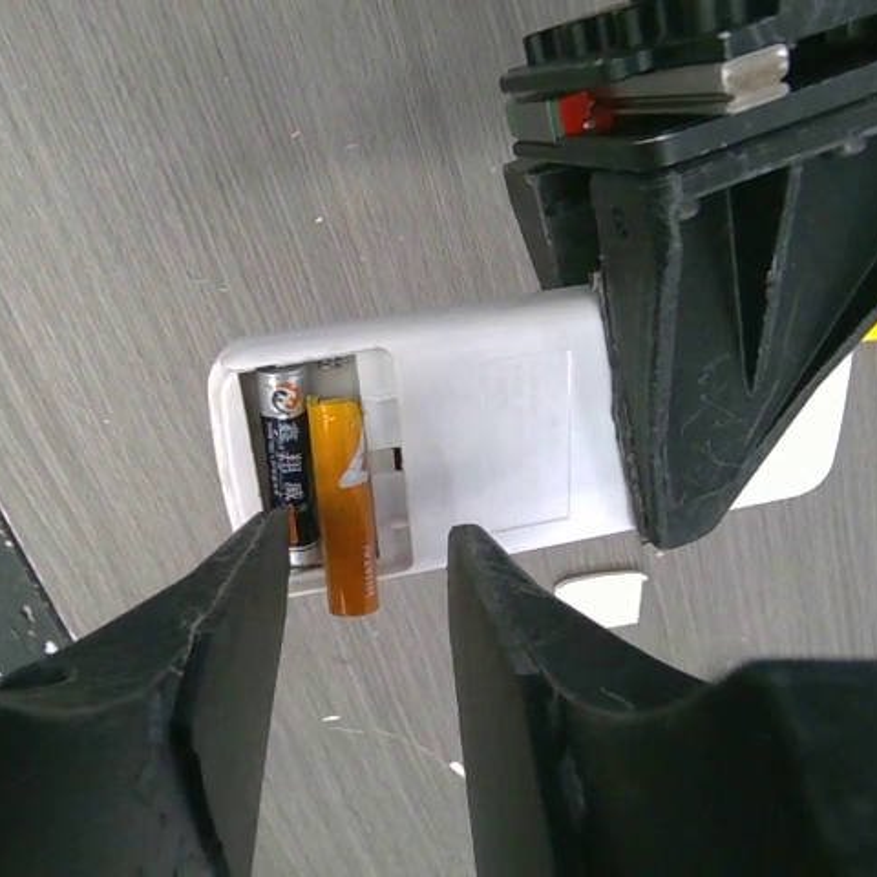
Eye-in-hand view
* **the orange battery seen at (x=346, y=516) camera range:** 6.1 inches.
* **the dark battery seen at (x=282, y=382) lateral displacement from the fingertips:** 0.6 inches left.
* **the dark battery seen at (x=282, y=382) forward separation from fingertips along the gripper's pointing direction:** 0.8 inches.
